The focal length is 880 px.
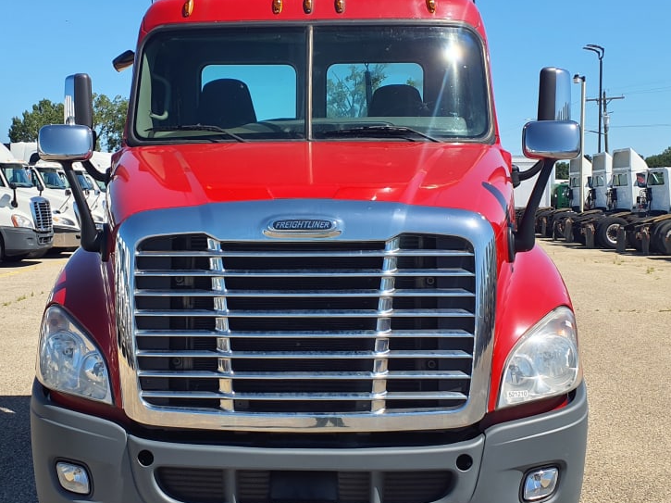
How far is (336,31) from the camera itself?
4640 millimetres

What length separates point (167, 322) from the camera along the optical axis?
10.5 ft

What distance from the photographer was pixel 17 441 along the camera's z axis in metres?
5.58

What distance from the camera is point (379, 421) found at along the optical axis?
3139 millimetres

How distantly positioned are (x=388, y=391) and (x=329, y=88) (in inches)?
74.0

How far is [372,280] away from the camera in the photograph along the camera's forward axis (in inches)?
124

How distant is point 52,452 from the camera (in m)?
3.23

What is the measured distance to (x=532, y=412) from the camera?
3.28m

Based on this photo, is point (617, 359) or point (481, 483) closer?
point (481, 483)

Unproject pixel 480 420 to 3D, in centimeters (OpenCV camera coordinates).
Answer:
(52, 60, 321)

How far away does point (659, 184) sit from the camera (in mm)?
30062

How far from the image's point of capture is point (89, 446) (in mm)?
3159

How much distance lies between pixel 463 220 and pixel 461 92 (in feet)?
5.09

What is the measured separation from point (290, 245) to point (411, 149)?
46.5 inches

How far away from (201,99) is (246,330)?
1.85 m

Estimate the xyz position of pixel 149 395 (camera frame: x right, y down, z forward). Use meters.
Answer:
(-0.67, 0.52, 3.16)

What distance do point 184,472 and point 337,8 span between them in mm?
2637

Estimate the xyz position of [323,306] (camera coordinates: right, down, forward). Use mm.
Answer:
(-44, 196, 3184)

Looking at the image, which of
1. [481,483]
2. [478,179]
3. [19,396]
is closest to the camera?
[481,483]

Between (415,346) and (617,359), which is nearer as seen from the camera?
(415,346)

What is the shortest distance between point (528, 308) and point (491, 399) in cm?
38

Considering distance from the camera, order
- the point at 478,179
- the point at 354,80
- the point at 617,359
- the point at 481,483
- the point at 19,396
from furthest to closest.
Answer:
the point at 617,359, the point at 19,396, the point at 354,80, the point at 478,179, the point at 481,483
